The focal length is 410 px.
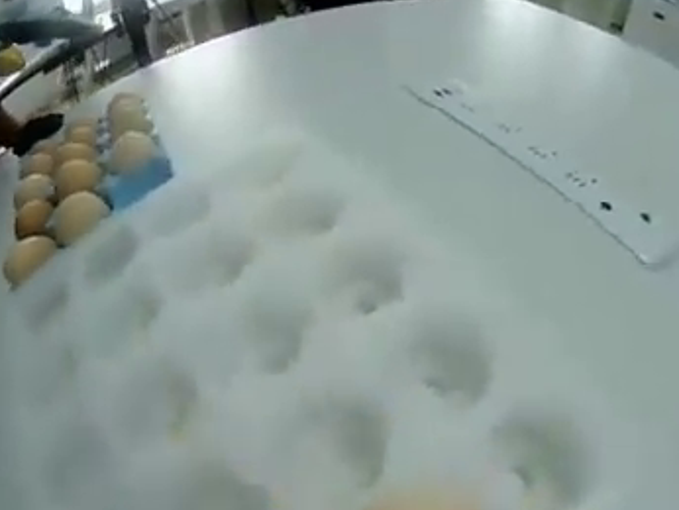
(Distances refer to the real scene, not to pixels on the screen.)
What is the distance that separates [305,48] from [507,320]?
0.499 metres

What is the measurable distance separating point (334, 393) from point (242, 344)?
45 mm

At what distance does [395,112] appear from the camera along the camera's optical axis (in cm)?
35.3

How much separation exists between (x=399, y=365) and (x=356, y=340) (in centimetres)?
2.0

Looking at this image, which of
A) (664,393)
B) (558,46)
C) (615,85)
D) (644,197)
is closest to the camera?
(664,393)

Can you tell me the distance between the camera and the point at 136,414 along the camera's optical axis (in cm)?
14.5

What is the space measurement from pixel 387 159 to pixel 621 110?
0.290 m

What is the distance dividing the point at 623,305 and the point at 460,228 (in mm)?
107

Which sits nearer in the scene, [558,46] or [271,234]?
[271,234]

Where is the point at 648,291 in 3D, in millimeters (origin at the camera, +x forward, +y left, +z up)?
(195, -181, -14)

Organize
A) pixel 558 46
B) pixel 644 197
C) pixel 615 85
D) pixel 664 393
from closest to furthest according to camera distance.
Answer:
1. pixel 664 393
2. pixel 644 197
3. pixel 615 85
4. pixel 558 46

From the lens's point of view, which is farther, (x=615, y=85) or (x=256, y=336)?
(x=615, y=85)

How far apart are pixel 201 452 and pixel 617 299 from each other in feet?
0.727

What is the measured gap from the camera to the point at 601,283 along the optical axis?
20.2cm

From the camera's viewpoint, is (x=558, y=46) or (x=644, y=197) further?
(x=558, y=46)

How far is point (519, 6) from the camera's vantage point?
2.400 ft

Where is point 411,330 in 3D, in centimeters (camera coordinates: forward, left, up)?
(15.8, -2.8, -2.9)

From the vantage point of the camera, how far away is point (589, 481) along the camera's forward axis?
0.365 ft

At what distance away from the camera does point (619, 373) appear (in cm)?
16.2

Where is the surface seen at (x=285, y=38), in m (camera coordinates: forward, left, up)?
(0.575, 0.097, 0.337)

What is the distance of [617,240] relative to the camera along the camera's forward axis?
0.225m

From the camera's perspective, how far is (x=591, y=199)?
254 millimetres

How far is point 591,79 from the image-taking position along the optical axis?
0.425m
